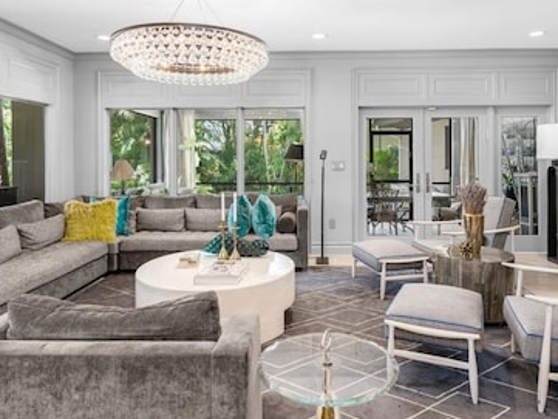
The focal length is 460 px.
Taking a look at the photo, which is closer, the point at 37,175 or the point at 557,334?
the point at 557,334

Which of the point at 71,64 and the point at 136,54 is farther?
the point at 71,64

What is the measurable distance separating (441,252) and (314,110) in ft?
9.97

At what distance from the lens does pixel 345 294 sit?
430 cm

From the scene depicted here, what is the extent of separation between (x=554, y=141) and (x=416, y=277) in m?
2.54

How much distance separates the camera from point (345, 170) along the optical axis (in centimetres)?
605

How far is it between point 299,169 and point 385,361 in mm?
4575

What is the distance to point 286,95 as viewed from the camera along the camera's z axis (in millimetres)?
5959

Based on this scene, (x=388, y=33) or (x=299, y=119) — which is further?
(x=299, y=119)

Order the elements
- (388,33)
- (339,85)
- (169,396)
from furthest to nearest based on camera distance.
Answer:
(339,85) → (388,33) → (169,396)

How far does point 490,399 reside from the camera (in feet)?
8.04

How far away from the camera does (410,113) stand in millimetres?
6020

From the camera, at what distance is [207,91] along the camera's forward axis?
6.00m

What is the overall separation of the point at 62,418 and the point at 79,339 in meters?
0.23

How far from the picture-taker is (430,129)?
603 cm

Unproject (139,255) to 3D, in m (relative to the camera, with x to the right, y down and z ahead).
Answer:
(-1.46, 0.48, 5.03)

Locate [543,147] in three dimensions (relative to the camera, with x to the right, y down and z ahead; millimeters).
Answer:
(3117, -733, 5276)

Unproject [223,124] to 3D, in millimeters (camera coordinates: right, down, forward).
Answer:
(-731, -1151, 6193)

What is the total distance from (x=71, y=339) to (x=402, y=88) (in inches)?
209

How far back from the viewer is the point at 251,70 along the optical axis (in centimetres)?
357

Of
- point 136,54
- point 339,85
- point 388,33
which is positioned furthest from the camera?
point 339,85

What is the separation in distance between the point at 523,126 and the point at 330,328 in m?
4.29

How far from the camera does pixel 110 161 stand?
631 cm
